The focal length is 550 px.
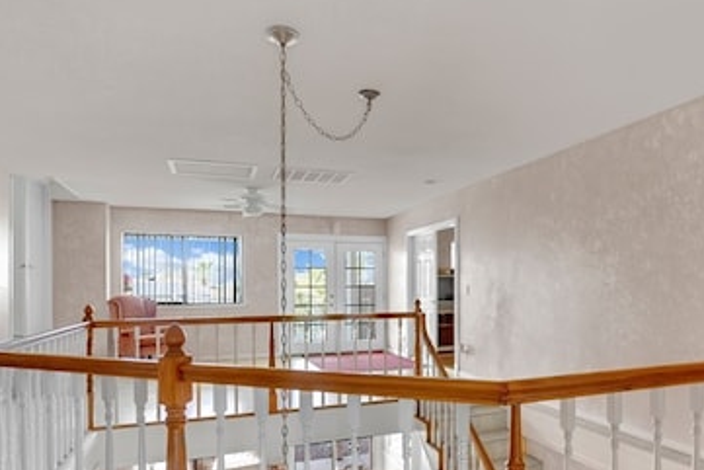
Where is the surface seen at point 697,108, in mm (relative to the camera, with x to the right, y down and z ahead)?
(2185, -802, 3311)

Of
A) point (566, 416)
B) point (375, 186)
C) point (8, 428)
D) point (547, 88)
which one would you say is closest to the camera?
point (566, 416)

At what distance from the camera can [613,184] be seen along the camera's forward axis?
13.2 feet

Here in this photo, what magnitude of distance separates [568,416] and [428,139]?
128 inches

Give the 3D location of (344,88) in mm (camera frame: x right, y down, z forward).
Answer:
(-20, -862, 3464)

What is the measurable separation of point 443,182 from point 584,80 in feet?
10.1

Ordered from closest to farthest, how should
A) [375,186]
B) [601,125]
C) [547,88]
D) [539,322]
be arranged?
[547,88] < [601,125] < [539,322] < [375,186]

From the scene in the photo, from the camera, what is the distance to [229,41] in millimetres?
2937

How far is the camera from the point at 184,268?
9.00 m

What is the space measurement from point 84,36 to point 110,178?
3.75 metres

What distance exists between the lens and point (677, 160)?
343 cm

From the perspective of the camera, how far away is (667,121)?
3.54m

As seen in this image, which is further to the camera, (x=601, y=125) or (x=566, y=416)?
(x=601, y=125)

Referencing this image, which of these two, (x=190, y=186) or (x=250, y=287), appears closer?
(x=190, y=186)

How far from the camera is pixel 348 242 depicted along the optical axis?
9592 millimetres

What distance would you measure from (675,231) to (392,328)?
6.38 metres

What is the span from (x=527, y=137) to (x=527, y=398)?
10.9 ft

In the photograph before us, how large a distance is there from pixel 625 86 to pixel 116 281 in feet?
24.9

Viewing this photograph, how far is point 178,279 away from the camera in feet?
29.4

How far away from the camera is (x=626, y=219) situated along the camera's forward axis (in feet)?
12.7

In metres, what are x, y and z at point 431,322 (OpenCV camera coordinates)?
(1.19, 1.28, 7.82)

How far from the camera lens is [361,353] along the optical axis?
8.97m

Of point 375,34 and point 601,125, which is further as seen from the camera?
point 601,125
